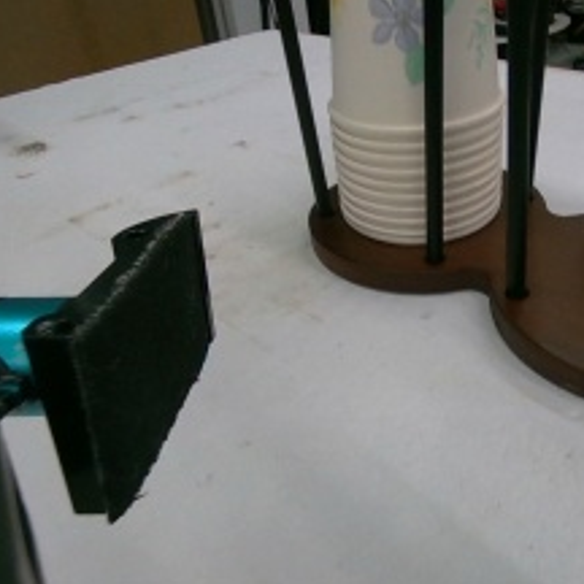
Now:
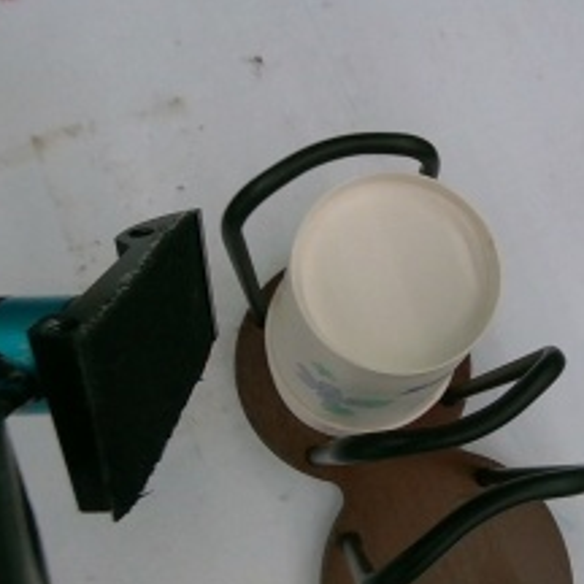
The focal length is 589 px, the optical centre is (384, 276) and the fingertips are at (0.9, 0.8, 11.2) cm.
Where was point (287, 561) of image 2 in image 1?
[464, 351]
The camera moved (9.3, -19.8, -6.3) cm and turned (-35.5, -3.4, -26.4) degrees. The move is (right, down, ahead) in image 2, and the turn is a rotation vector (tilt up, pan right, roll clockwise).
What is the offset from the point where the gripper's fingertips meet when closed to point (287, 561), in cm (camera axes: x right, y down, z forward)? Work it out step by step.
Match in image 1: (464, 351)
Lens distortion: small
With the camera's turn undone = (464, 351) rotated by (35.5, 3.4, 26.4) degrees = (554, 17)
Shift in y = 17 - 561 = -544 px
Pixels from centre = 17 - 276 = -259 px
Depth = (focal length × move down - pixels from centre × move ahead) / shift = (589 × (-19.8) - (-259) × (-6.3)) / (-544) = (-11662.2 - 1631.7) / (-544) = -13293.9 / (-544) = 24.4 cm
Right of the camera = (x - centre x) × depth / focal length = (287 - 384) × 24.4 / 589 = -4.0 cm
Down from the camera = (y - centre y) × depth / focal length = (561 - 276) × 24.4 / 589 = 11.8 cm
Offset = (right, down, depth) - fingertips = (-4.0, 11.8, 24.4) - (0.9, 0.8, 11.2) = (-4.9, 11.0, 13.2) cm
Between the fingers? no
